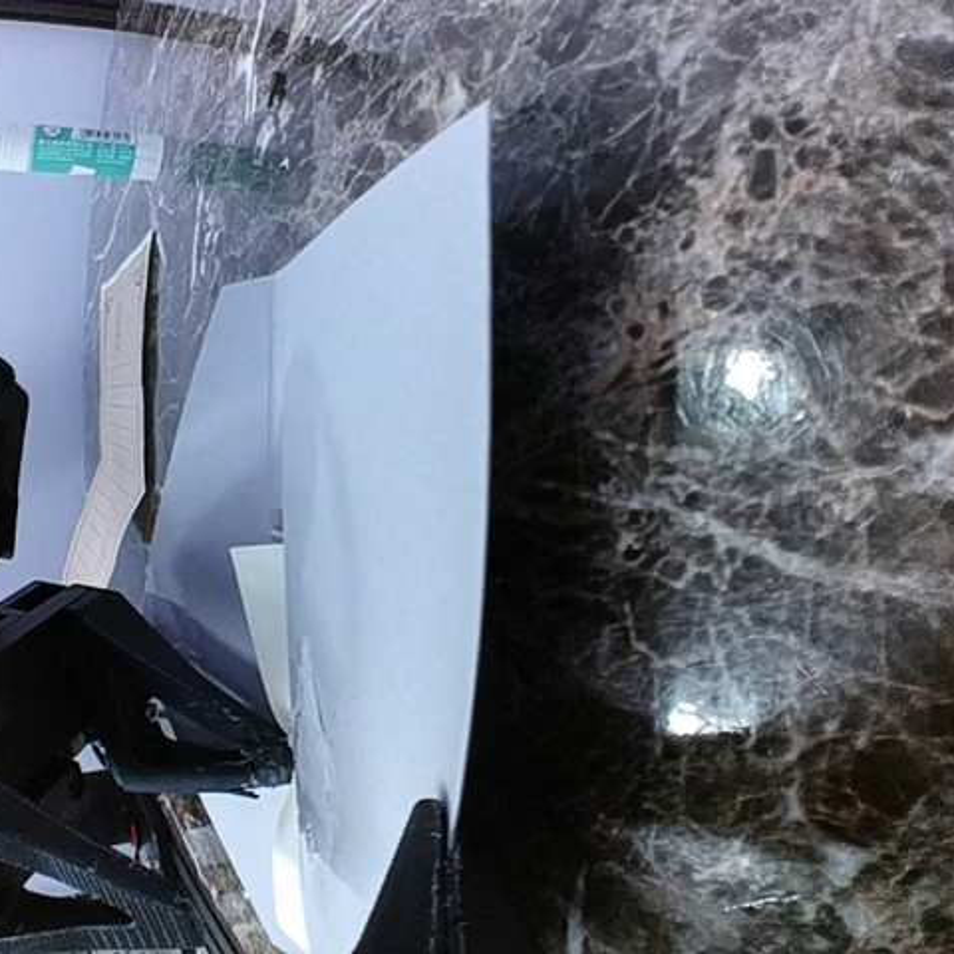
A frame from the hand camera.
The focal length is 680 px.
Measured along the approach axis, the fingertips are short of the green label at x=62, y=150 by 23.5 centimeters.
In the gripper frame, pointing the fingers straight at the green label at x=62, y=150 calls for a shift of 17.9 centimeters left and 11.4 centimeters up.
